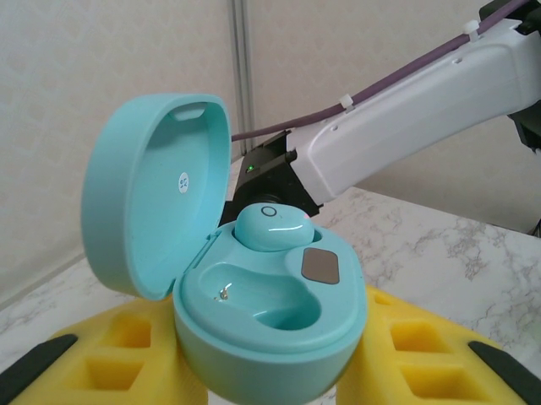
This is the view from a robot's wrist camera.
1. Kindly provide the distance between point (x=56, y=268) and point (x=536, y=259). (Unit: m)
0.849
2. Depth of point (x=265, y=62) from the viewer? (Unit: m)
0.846
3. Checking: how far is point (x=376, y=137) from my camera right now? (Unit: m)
0.251
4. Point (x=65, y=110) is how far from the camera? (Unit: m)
0.537
